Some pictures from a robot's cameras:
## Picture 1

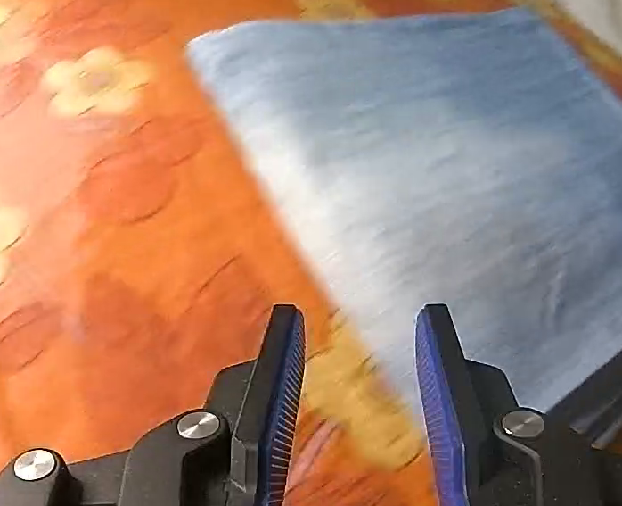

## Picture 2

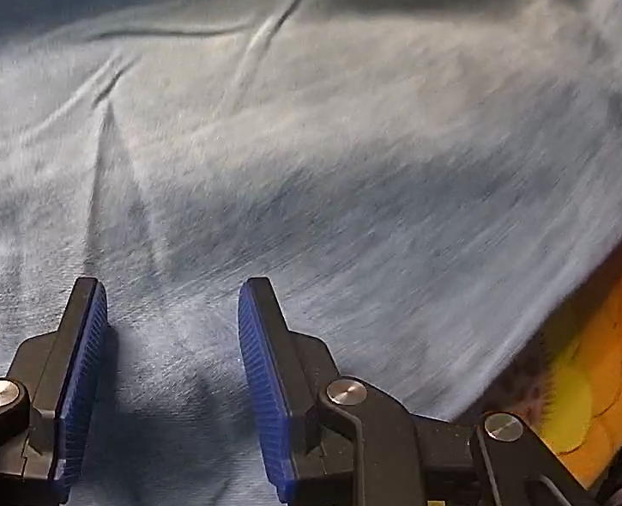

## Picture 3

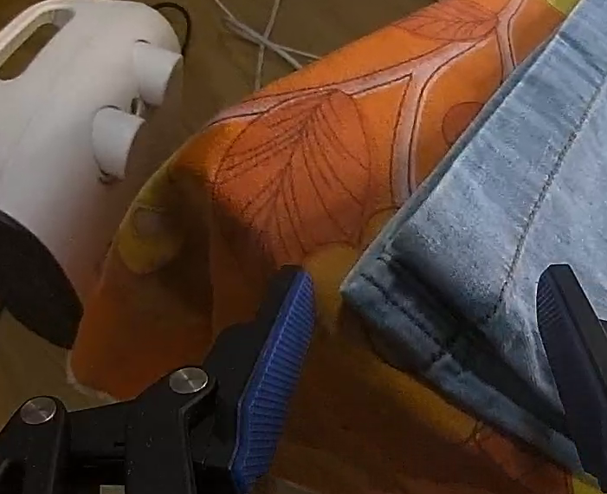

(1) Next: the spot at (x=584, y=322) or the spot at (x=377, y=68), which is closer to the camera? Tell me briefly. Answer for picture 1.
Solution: The spot at (x=584, y=322).
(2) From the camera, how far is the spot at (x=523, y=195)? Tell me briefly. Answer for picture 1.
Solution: Close to 10.1 in.
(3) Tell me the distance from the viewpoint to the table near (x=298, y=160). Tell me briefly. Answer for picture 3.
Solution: Close to 6.0 in.
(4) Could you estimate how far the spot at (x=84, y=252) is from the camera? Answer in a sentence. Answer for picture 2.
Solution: The depth is 4.9 in.
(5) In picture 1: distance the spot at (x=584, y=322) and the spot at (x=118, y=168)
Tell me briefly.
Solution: Approximately 9.5 in.
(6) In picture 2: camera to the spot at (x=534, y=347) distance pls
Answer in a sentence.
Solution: The depth is 6.6 in.
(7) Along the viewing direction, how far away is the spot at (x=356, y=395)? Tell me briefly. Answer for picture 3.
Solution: 5.5 in, roughly.
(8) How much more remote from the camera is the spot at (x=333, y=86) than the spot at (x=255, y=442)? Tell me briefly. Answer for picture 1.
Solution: 7.8 in.
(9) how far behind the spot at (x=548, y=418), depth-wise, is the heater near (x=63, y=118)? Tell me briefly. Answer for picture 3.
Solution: Roughly 5.7 in farther from the camera.
